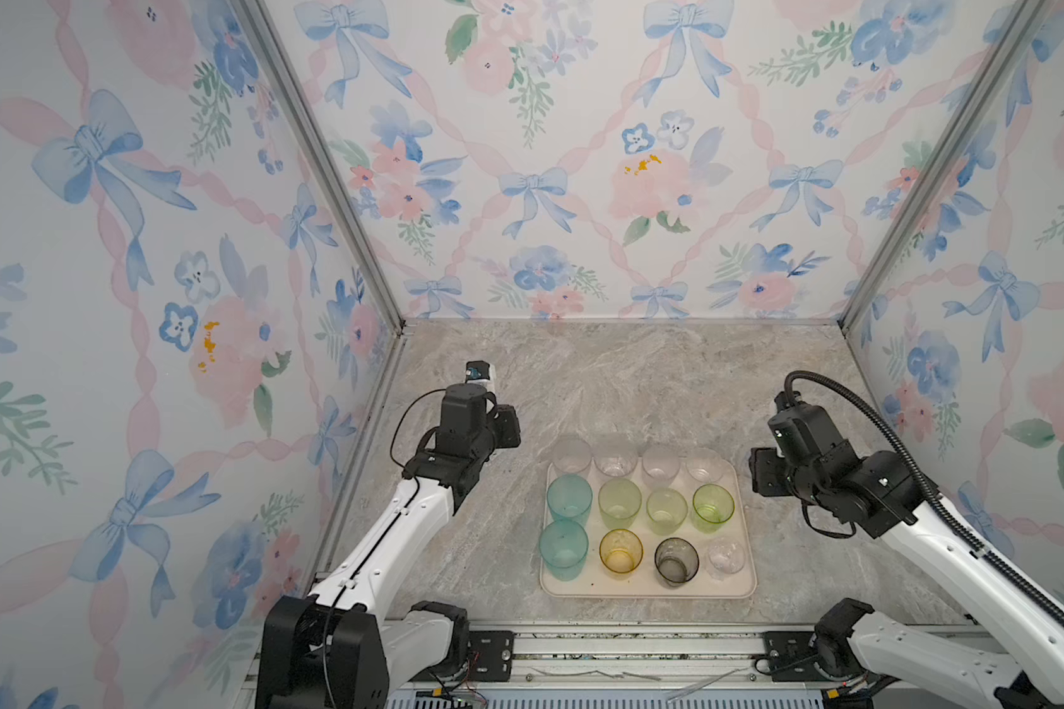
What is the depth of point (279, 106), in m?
0.83
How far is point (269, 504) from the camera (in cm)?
78.5
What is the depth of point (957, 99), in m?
0.87
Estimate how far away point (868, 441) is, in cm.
102.8
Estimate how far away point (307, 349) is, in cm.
88.8
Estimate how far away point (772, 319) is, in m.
1.29
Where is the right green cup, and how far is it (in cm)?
(713, 504), 90.3 cm
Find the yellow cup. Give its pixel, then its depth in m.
(621, 552), 0.854 m
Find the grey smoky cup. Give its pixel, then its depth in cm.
(676, 562), 84.8 cm
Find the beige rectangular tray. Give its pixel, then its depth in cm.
(632, 537), 81.0 cm
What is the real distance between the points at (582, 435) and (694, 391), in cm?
28.9
